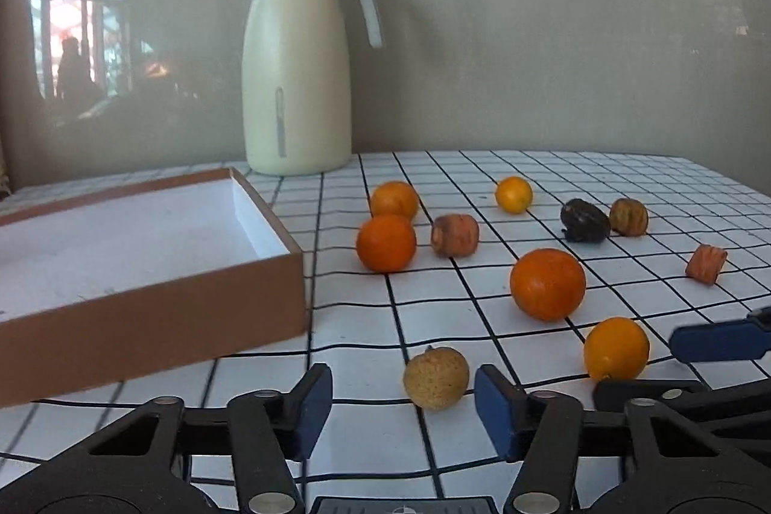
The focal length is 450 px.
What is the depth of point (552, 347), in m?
0.221
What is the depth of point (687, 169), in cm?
61.4
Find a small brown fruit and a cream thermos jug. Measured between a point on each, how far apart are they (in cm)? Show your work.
Small brown fruit: pixel (436, 375), depth ≈ 17.4 cm
Cream thermos jug: pixel (295, 75), depth ≈ 46.1 cm
Offset in the image plane ≈ 28.7 cm
Depth offset = 46.1 − 17.4 = 28.7 cm
Distance = √(offset in the image plane² + depth offset²) = √(28.7² + 28.7²) = 40.6 cm
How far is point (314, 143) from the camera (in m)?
0.499
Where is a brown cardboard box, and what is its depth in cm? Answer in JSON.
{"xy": [50, 321], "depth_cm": 15.5}
